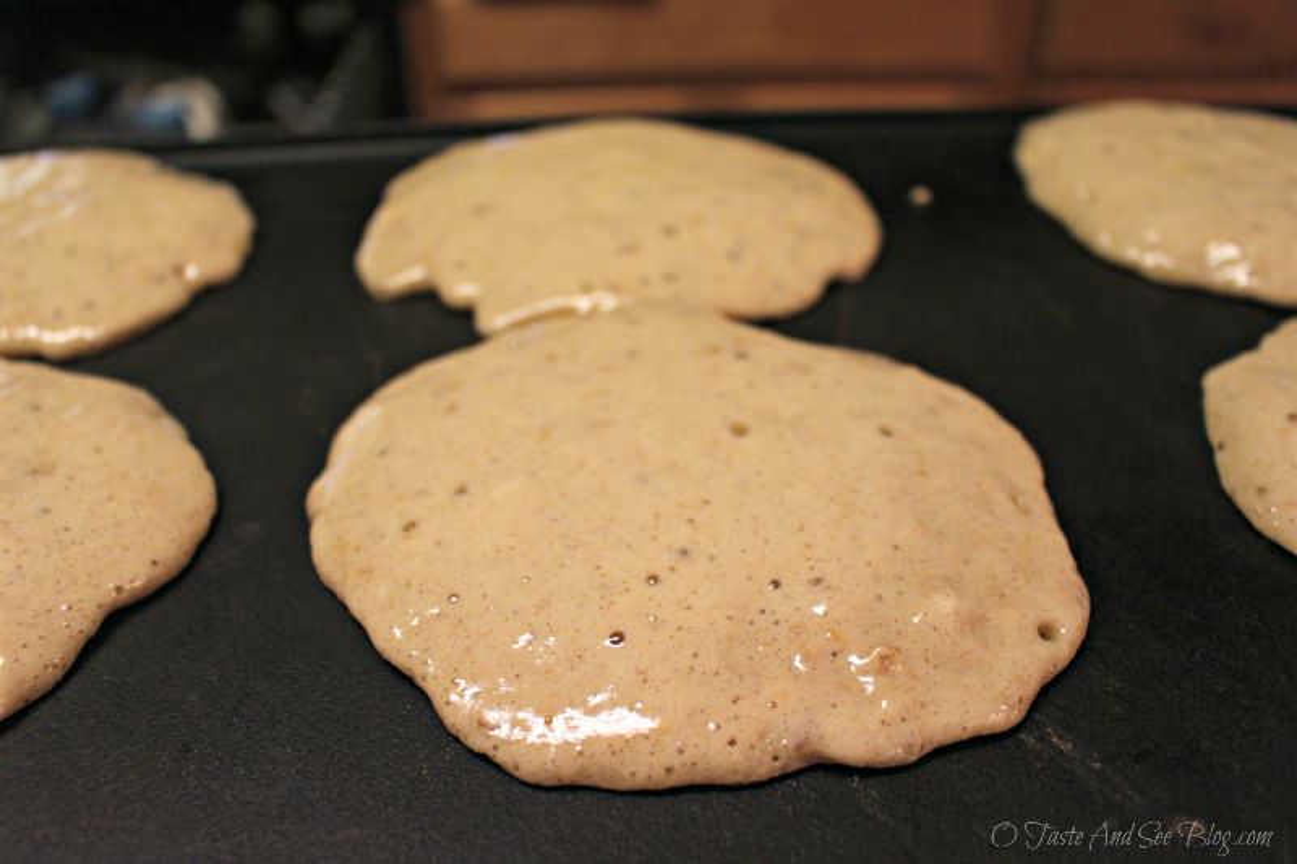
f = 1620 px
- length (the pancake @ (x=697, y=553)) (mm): 120
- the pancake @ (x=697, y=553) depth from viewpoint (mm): 247
